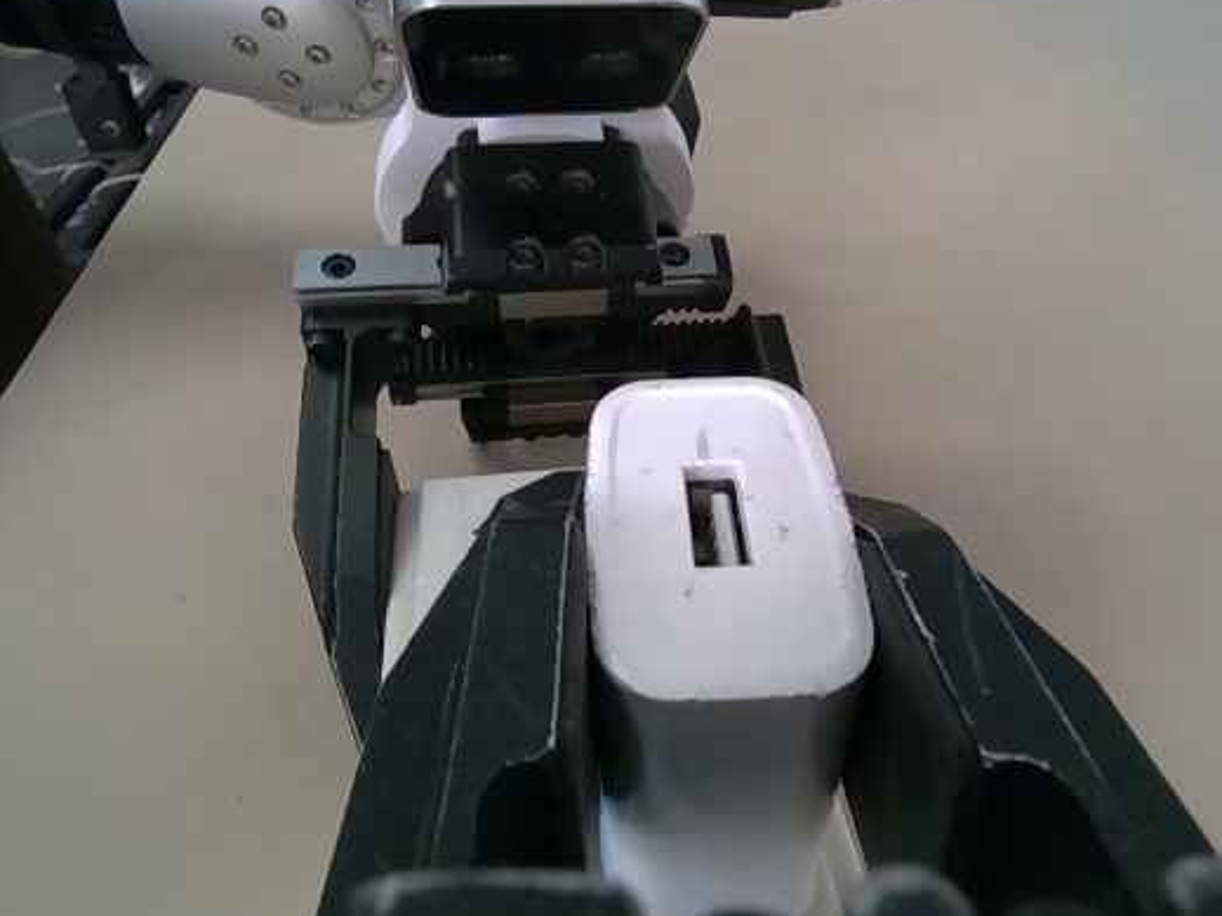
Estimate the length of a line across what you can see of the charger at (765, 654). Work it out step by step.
Physical span: about 2.0 cm
Opposite edges: (602, 663), (870, 649)
Apparent span = sqrt((870 - 602)^2 + (663 - 649)^2) = 268 px
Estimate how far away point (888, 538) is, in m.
0.080
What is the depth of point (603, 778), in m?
0.077
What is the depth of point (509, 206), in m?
0.162
